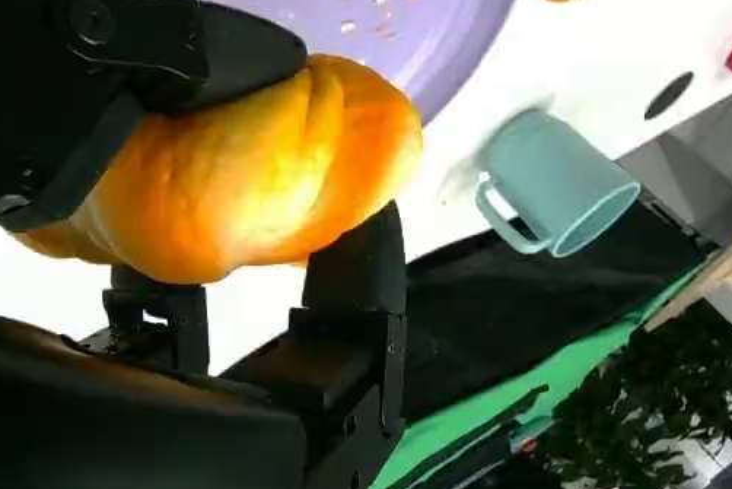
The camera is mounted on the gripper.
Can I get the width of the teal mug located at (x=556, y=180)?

11.2cm.

